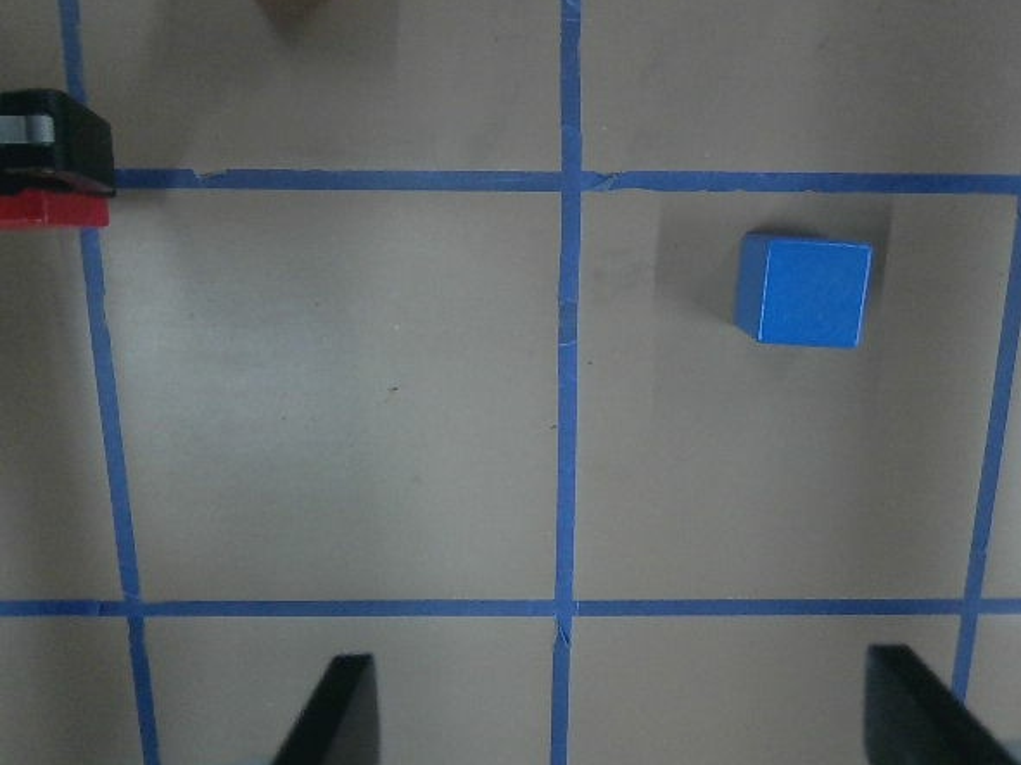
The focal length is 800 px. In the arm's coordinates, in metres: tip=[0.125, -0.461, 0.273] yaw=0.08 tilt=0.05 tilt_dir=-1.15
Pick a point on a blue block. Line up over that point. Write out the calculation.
Blue block: pixel (800, 284)
Where the gripper would land: (570, 401)
Error right in the image ~ 0.107 m
Error up in the image ~ 0.064 m
Image right, in the arm's axes = (cos(yaw), sin(yaw)) = (cos(0.08), sin(0.08)) = (0.997, 0.080)
Image up, in the arm's axes = (-sin(yaw), cos(yaw)) = (-0.080, 0.997)
Move = error right * image right + error up * image up = 0.107 * (0.997, 0.080) + 0.064 * (-0.080, 0.997) = (0.102, 0.072) m
Goal = tip + move = (0.125, -0.461) + (0.102, 0.072) = (0.227, -0.389) m
Length of the move = sqrt(0.102**2 + 0.072**2) = 0.125 m
Lined up before the move (within 0.02 m)? 0.125 >= 0.02, so no
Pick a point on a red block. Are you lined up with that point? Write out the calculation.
Red block: pixel (31, 209)
Where the gripper would land: (570, 401)
Error right in the image ~ -0.227 m
Error up in the image ~ 0.105 m
Image right, in the arm's axes = (cos(yaw), sin(yaw)) = (cos(0.08), sin(0.08)) = (0.997, 0.080)
Image up, in the arm's axes = (-sin(yaw), cos(yaw)) = (-0.080, 0.997)
Move = error right * image right + error up * image up = -0.227 * (0.997, 0.080) + 0.105 * (-0.080, 0.997) = (-0.235, 0.087) m
Goal = tip + move = (0.125, -0.461) + (-0.235, 0.087) = (-0.110, -0.374) m
Length of the move = sqrt((-0.235)**2 + 0.087**2) = 0.251 m
Lined up (within 0.02 m)? 0.251 >= 0.02, so no
